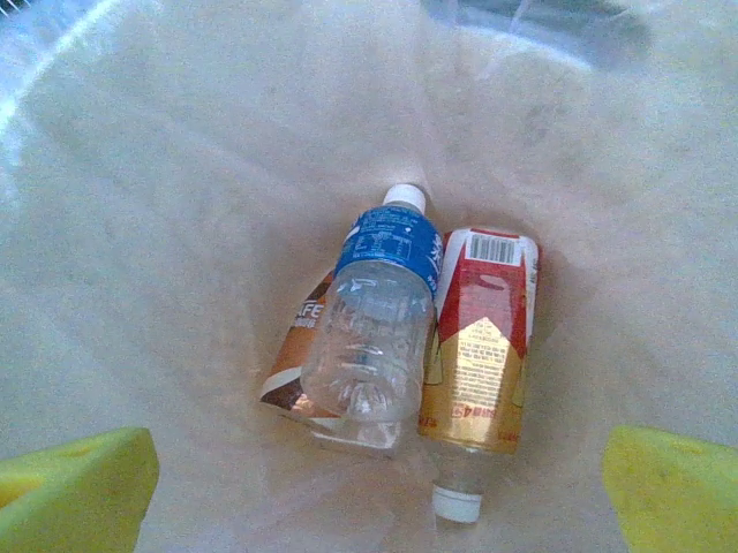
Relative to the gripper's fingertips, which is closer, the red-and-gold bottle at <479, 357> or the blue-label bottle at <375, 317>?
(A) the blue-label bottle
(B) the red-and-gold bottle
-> A
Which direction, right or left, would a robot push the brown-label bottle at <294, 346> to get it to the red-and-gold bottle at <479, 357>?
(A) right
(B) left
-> A
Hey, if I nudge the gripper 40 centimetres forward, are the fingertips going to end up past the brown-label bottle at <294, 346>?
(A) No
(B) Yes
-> B
